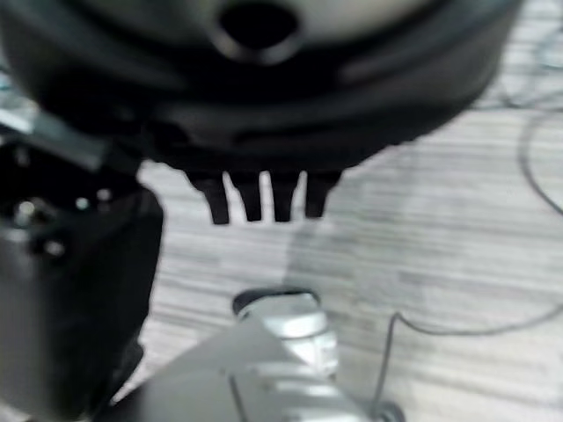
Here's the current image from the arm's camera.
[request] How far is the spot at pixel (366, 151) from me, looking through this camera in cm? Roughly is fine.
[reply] about 6 cm
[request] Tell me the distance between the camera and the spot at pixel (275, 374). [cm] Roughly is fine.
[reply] about 11 cm
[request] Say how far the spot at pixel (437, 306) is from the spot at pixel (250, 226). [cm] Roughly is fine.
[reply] about 42 cm
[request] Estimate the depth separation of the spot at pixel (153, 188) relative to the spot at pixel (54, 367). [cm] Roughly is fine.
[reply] about 64 cm
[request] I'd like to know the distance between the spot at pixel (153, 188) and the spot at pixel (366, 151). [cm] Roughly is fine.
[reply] about 74 cm
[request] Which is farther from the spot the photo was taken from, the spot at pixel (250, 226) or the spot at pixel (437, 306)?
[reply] the spot at pixel (250, 226)
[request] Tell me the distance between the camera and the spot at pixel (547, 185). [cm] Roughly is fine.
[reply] about 46 cm
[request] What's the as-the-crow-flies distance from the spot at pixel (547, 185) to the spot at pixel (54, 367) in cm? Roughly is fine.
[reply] about 67 cm
